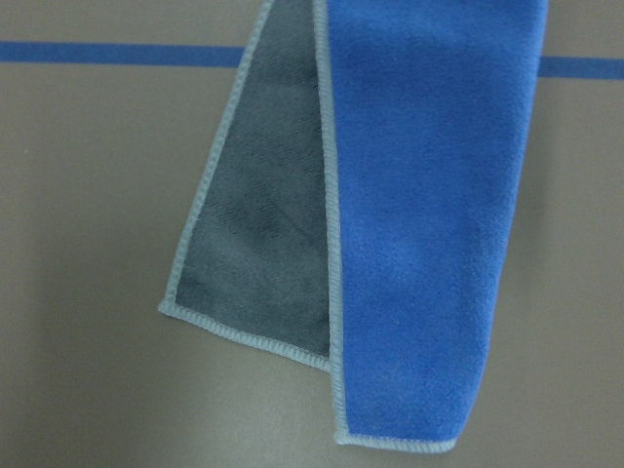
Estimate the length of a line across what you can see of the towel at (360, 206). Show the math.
Actual span ≈ 15.1 cm
Edge pixels: (202, 177), (508, 234)
Span in the image = sqrt((508 - 202)^2 + (234 - 177)^2) = 311 px
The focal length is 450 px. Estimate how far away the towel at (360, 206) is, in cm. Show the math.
Depth = focal length * actual span / span in the image = 450 * 15.1 / 311 = 21.8 cm
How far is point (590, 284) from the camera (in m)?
0.226
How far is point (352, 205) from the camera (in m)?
0.220
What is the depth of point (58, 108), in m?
0.223
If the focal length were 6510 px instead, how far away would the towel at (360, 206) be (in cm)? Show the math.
Depth = focal length * actual span / span in the image = 6510 * 15.1 / 311 = 316.1 cm
